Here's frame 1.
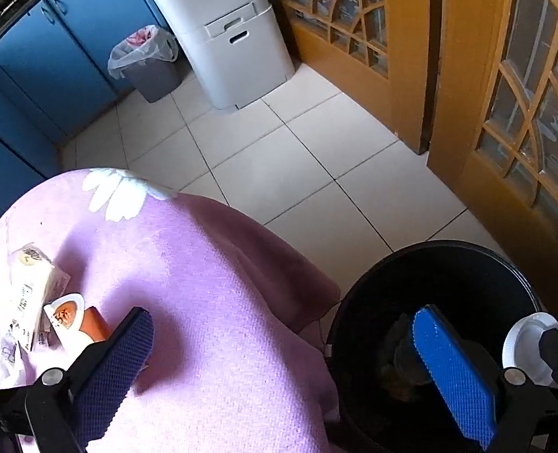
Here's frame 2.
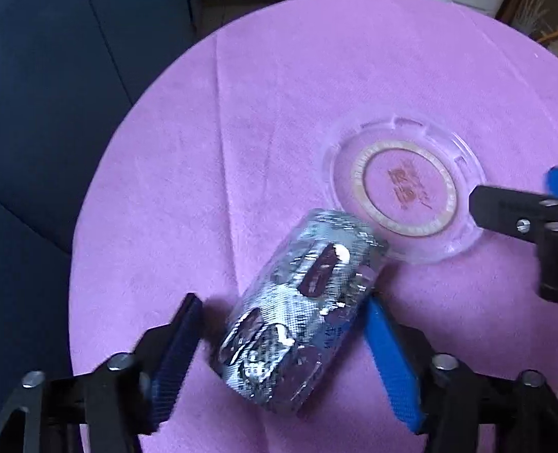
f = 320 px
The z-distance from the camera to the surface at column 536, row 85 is 0.197 metres.
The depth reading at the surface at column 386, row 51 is 0.198 metres.
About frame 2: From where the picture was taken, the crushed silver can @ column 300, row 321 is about 0.099 metres away.
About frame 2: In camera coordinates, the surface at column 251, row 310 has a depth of 0.105 metres.
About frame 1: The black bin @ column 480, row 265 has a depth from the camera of 0.281 metres.
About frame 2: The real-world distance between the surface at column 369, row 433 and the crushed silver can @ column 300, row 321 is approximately 0.057 metres.
